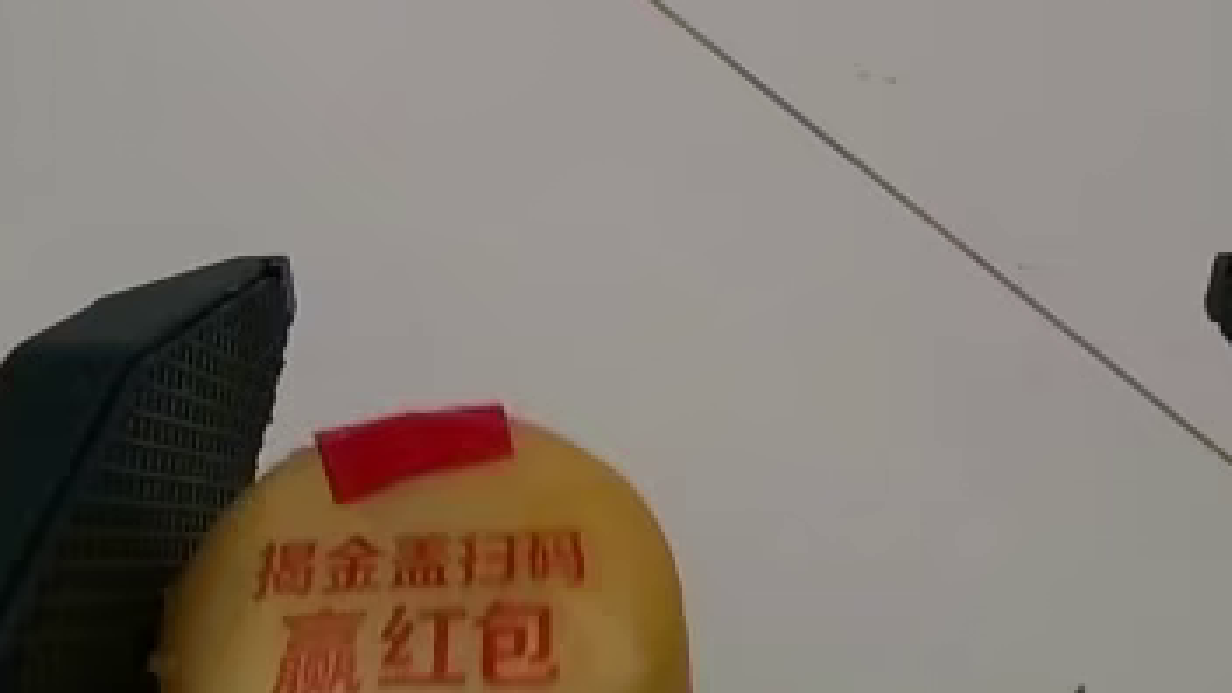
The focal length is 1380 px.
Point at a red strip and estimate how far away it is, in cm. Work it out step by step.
Pixel: (376, 456)
Endpoints: (326, 469), (507, 429)
Span in pixels = sqrt((507 - 326)^2 + (469 - 429)^2) = 185 px
True span: about 1.1 cm
Depth = focal length * true span / span in pixels = 1380 * 1.1 / 185 = 8.2 cm
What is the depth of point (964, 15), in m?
0.411
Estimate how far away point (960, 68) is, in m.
0.390
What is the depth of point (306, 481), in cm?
7.8
